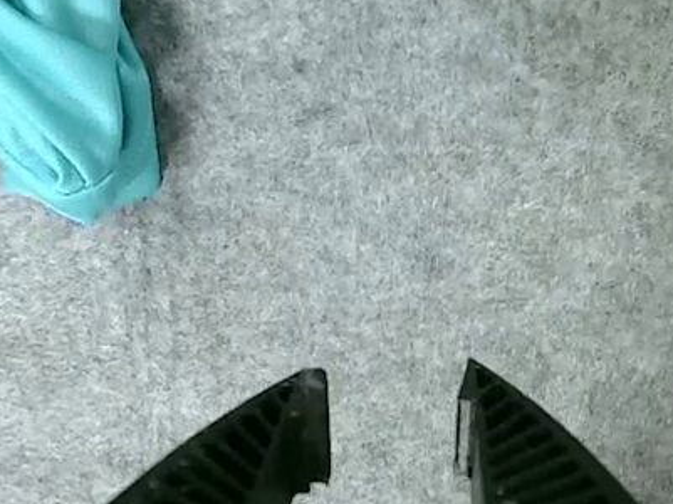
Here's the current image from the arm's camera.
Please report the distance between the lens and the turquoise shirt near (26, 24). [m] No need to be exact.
0.19 meters.
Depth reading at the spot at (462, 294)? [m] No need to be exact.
0.24 meters.
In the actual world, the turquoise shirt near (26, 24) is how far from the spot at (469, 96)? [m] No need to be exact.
0.12 meters.
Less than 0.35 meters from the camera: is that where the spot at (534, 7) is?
Yes.
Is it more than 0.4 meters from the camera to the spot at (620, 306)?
No.
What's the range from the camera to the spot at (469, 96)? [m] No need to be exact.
0.22 meters.
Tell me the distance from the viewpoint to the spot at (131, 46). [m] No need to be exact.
0.22 meters.
